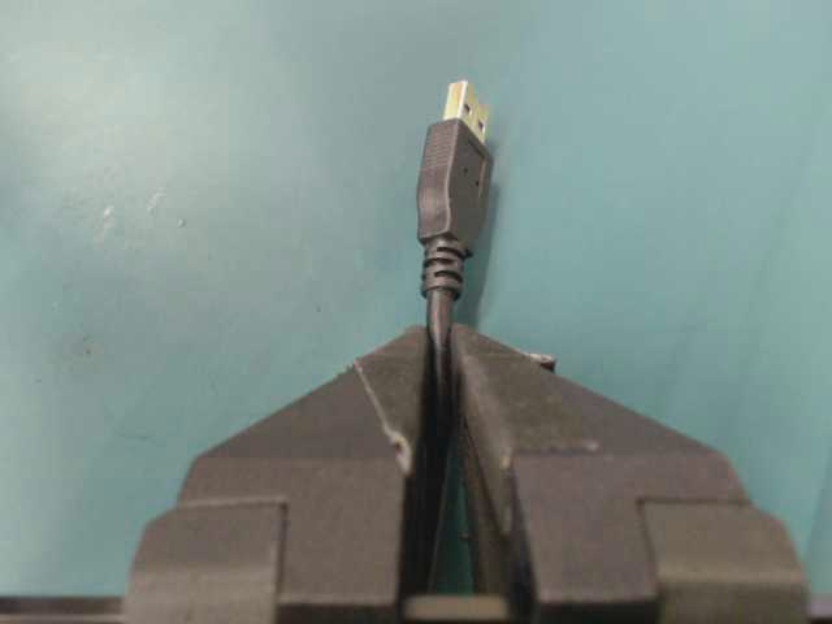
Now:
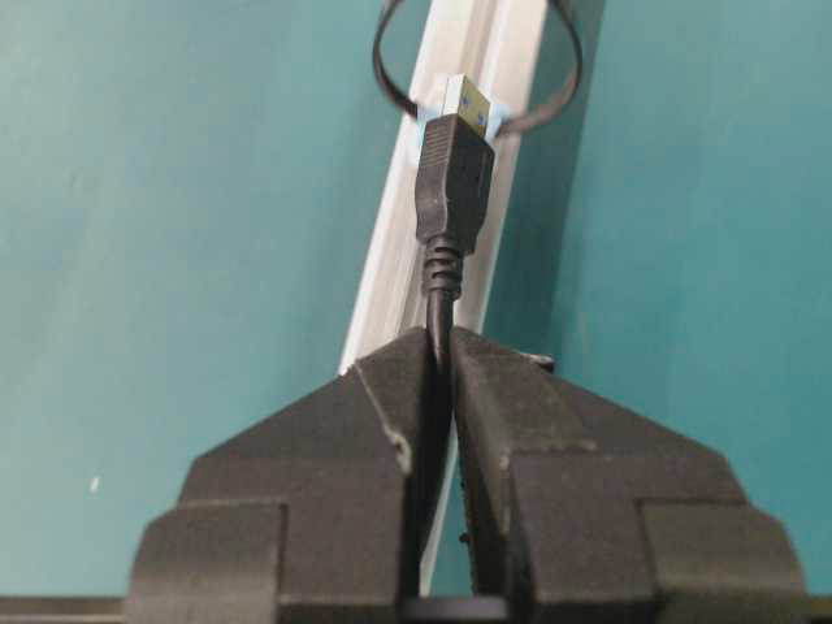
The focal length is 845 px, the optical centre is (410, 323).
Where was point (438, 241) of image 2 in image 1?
moved
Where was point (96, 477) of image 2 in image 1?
out of view
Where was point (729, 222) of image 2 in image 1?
out of view
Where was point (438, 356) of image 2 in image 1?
moved
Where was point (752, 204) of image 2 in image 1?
out of view
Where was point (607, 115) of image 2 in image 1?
out of view
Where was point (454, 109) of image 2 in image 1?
moved
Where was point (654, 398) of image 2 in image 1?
out of view
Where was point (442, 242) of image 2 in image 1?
moved
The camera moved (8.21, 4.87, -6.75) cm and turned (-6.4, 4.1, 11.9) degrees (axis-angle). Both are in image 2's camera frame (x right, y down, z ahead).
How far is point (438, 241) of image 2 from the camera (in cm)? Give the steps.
In image 1: it moved, so can't triangulate
Estimated depth: about 16.0 cm
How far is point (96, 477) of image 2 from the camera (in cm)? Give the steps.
In image 1: out of view, so can't triangulate
Estimated depth: about 19.9 cm
